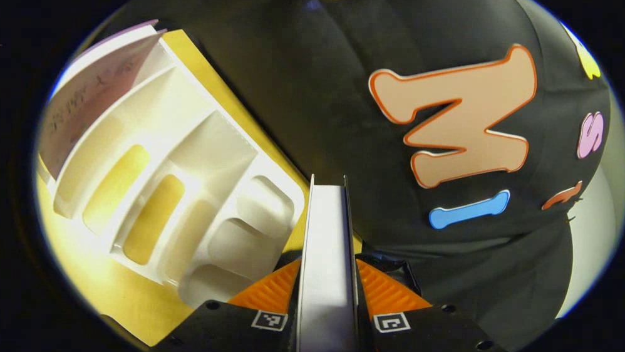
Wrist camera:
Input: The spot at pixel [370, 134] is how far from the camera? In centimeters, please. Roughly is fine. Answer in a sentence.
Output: From where the picture was taken, the spot at pixel [370, 134] is about 35 centimeters away.
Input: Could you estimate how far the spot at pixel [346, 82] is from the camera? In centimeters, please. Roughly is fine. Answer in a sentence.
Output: In camera coordinates, the spot at pixel [346, 82] has a depth of 28 centimeters.
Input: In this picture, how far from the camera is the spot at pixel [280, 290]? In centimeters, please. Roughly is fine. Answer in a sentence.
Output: The spot at pixel [280, 290] appears at a camera distance of 9 centimeters.
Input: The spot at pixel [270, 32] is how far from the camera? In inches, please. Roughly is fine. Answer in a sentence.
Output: The estimated depth of the spot at pixel [270, 32] from the camera is 10 inches.
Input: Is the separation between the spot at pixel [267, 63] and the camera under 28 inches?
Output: yes
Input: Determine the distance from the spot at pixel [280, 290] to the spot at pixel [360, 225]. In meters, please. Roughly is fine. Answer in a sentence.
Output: distance from the spot at pixel [280, 290] to the spot at pixel [360, 225] is roughly 0.60 meters
